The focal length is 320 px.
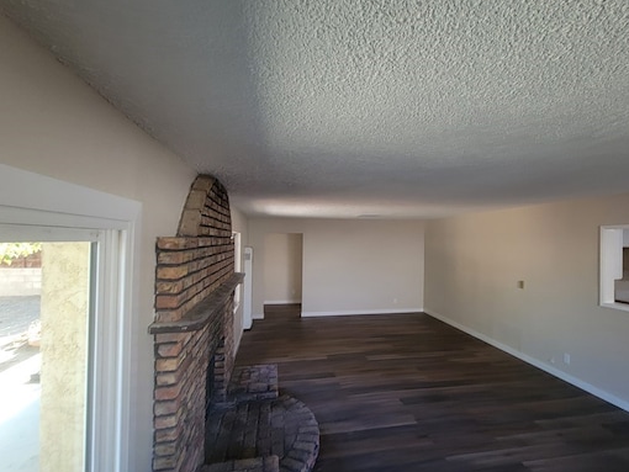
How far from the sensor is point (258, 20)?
71cm

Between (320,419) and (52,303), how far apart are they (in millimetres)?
2832

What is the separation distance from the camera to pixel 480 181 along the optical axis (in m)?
2.54

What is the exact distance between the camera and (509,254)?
4.84 m

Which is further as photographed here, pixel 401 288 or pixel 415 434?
pixel 401 288

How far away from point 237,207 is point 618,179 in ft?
14.1

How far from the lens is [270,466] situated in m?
2.20

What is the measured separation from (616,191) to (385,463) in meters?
3.37

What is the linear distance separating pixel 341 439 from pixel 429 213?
392 cm

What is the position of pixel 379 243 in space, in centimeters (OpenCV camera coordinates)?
(163, 18, 786)

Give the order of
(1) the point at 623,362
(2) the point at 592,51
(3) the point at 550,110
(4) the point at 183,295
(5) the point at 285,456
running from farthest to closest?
(1) the point at 623,362
(5) the point at 285,456
(4) the point at 183,295
(3) the point at 550,110
(2) the point at 592,51

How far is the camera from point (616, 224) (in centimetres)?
320

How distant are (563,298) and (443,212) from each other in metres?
2.17

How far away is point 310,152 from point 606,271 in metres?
3.73

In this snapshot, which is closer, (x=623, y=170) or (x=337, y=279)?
(x=623, y=170)

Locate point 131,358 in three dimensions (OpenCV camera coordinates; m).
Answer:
(-0.72, 0.48, 1.37)

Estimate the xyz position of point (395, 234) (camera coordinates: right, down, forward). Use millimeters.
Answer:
(2036, -36, 7883)

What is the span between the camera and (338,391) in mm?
3906

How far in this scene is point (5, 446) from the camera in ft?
3.61

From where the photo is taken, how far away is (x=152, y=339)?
1.56m

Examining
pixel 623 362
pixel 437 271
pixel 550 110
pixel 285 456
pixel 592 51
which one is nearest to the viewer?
pixel 592 51

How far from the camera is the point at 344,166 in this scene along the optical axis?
214 centimetres

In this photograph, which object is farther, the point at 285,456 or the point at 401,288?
the point at 401,288
